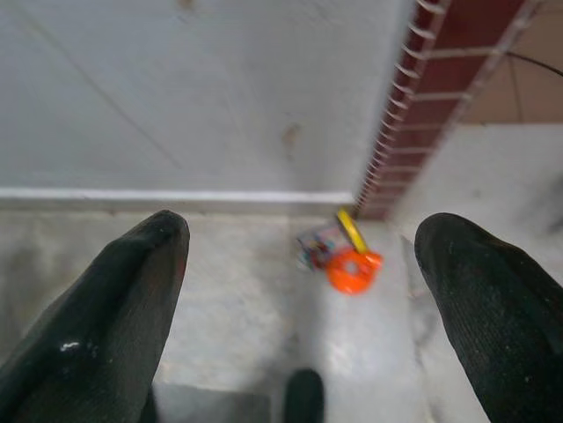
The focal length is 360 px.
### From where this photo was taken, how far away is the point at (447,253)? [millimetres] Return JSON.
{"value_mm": 85}

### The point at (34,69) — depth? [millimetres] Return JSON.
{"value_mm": 329}

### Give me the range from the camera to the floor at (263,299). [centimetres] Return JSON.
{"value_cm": 65.8}

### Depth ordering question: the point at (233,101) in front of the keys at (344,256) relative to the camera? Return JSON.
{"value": true}

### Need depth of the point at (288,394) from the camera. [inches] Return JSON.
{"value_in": 23.8}

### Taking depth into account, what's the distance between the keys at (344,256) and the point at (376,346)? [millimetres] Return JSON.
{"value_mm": 165}

